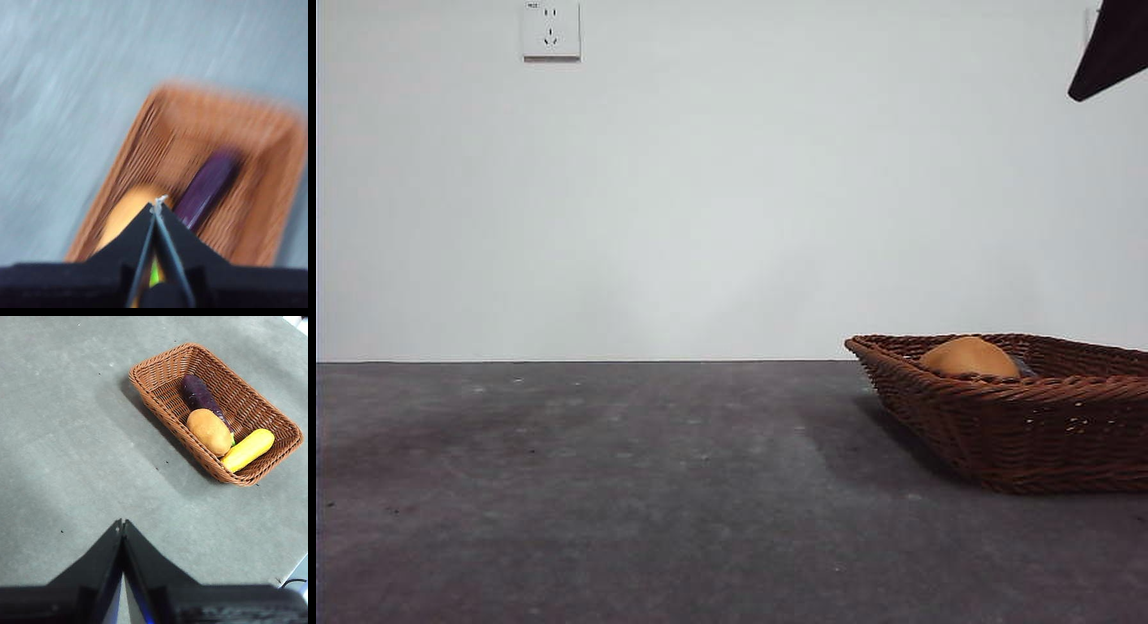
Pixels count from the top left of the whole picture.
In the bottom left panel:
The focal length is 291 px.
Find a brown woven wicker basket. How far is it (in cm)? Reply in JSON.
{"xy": [156, 399], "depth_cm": 50.2}
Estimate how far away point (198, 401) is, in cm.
55.4
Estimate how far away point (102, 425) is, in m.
0.53
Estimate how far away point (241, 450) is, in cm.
48.9
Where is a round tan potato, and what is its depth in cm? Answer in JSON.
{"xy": [211, 431], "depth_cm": 48.9}
